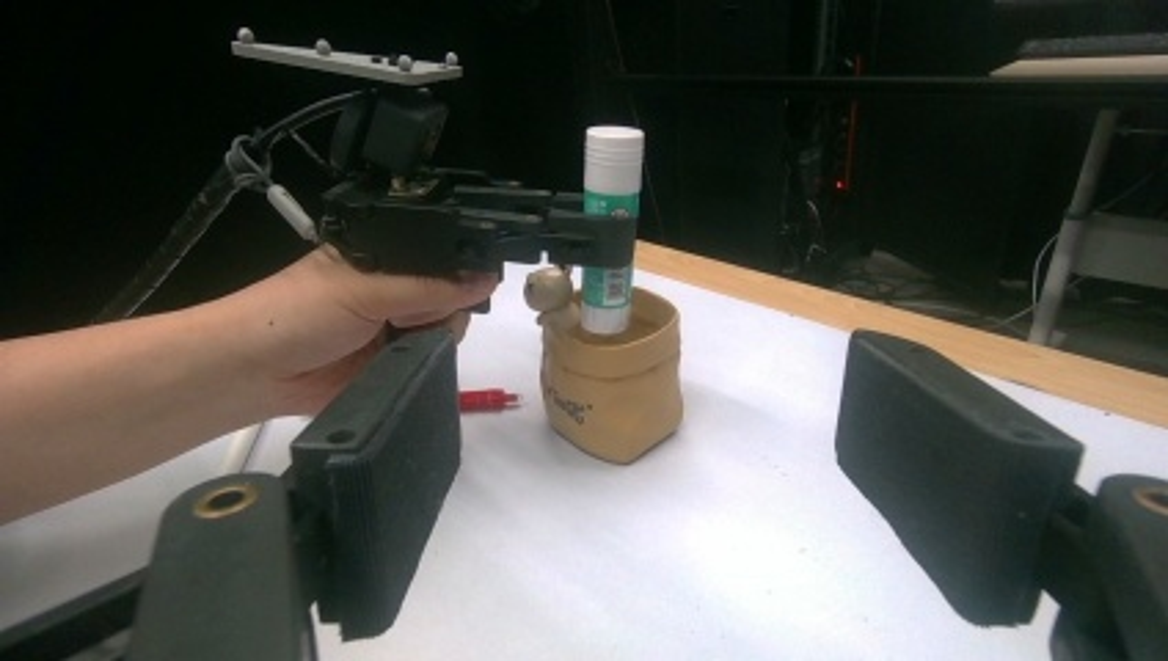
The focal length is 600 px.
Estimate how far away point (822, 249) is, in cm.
200.0
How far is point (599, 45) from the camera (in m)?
1.477
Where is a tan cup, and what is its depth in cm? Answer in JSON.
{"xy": [615, 378], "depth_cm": 30.7}
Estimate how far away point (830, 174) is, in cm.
204.9
